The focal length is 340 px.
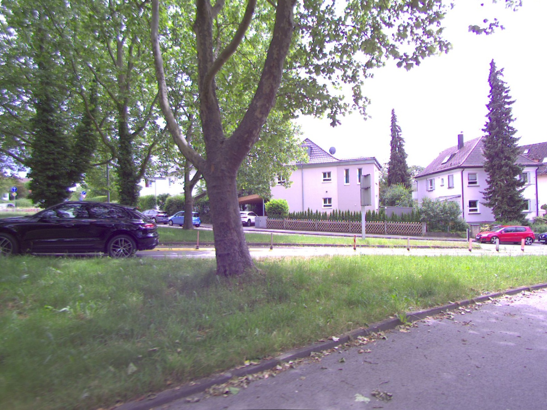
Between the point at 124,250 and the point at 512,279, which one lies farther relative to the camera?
the point at 124,250

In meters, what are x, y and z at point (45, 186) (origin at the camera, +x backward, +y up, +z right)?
(-21.14, 1.09, -14.11)

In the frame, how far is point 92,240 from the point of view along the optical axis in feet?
30.3

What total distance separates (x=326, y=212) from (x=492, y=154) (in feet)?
56.6

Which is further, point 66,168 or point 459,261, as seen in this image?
point 66,168

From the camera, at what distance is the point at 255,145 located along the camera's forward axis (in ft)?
25.9

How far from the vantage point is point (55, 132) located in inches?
867

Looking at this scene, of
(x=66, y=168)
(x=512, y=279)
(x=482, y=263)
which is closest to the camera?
(x=512, y=279)

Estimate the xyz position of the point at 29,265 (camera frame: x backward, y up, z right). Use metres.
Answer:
(-6.83, -1.17, -4.87)

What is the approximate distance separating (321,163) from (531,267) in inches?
1217

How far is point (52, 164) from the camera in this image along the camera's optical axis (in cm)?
2192

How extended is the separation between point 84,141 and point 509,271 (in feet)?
81.0

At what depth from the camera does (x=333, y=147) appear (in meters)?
43.8

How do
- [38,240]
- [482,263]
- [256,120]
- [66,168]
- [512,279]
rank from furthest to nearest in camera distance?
[66,168]
[38,240]
[482,263]
[512,279]
[256,120]

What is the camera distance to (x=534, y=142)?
4822 cm

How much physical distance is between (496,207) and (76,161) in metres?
36.3

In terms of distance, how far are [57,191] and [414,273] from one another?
2300 cm

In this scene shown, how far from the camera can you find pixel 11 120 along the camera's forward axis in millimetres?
23011

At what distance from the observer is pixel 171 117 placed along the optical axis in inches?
277

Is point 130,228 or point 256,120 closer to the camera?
point 256,120

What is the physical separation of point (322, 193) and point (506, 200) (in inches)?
703

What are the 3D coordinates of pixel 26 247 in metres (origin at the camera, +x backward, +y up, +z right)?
(-8.97, -1.07, -6.48)

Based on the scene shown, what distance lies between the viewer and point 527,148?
48.3 metres
